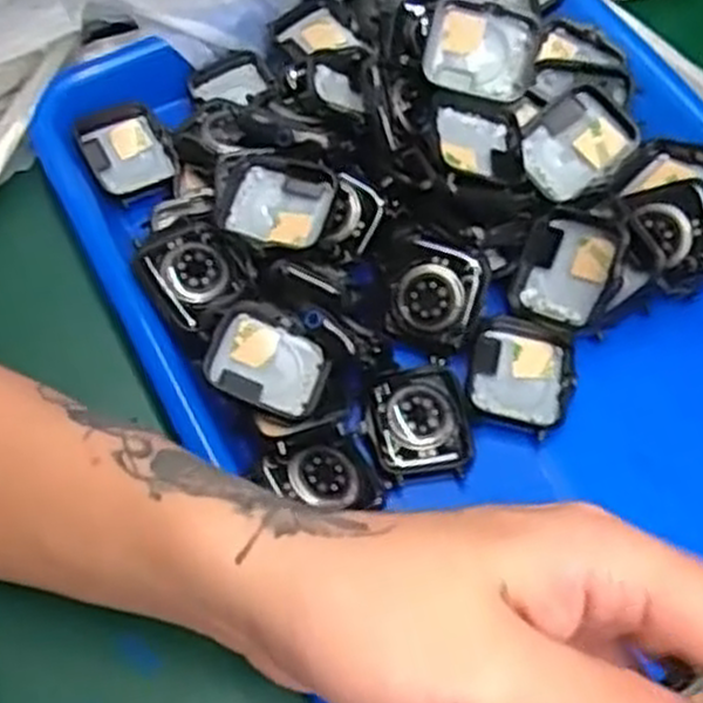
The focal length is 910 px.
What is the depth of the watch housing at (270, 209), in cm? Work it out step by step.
Edge pixels: (217, 202), (335, 202)
Actual size ~ 4.6 cm
Apparent size = 335 - 217 = 118 px
Depth = focal length * actual size / apparent size = 910 * 4.6 / 118 = 35.5 cm
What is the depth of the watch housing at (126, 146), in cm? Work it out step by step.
Edge pixels: (108, 111), (139, 195)
Actual size ~ 3.9 cm
Apparent size = sqrt((139 - 108)**2 + (195 - 111)**2) = 90 px
Depth = focal length * actual size / apparent size = 910 * 3.9 / 90 = 39.4 cm
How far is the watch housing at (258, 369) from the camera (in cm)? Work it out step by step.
Edge pixels: (213, 335), (324, 388)
Actual size ~ 4.5 cm
Apparent size = sqrt((324 - 213)**2 + (388 - 335)**2) = 123 px
Depth = focal length * actual size / apparent size = 910 * 4.5 / 123 = 33.3 cm
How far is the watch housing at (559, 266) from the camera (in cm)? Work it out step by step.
Edge pixels: (594, 217), (555, 326)
Actual size ~ 4.3 cm
Apparent size = sqrt((594 - 555)**2 + (326 - 217)**2) = 116 px
Depth = focal length * actual size / apparent size = 910 * 4.3 / 116 = 33.7 cm
